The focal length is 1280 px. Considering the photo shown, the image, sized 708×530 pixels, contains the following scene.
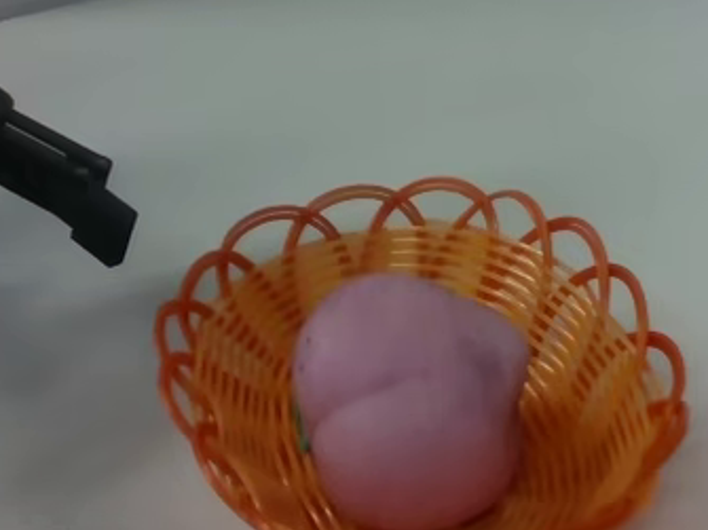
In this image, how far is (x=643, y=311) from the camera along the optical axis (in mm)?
329

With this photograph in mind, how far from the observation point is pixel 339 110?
591 mm

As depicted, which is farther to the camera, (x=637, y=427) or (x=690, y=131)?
(x=690, y=131)

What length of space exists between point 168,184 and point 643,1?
11.00 inches

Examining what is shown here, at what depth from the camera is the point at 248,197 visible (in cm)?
52.5

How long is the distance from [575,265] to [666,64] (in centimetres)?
18.6

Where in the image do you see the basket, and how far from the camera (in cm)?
(607, 389), 32.8 cm

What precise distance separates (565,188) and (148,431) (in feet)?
0.622

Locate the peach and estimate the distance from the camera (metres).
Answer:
[406,406], 0.308 metres

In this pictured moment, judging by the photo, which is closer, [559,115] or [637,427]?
[637,427]

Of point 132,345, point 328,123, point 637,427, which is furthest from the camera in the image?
point 328,123

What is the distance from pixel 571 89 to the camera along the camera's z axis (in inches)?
22.55

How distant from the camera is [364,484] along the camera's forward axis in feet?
1.019

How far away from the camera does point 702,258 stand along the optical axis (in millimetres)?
426

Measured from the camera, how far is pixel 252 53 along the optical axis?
0.683m

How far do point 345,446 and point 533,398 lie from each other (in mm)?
66

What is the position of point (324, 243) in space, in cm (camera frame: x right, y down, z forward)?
(-0.9, -0.7, 40.7)

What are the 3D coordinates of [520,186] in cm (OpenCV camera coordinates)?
(6.5, -3.0, 49.5)

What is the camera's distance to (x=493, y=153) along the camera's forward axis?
526 mm
